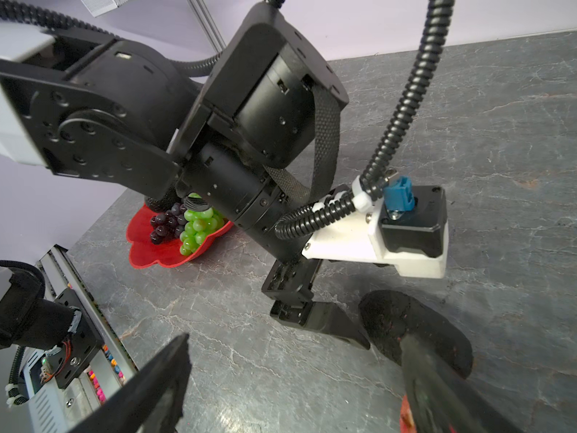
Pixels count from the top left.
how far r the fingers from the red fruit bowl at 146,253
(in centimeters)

39.5 centimeters

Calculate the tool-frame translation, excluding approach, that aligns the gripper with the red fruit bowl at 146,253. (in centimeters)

24.1 centimeters left, then 15.6 centimeters down

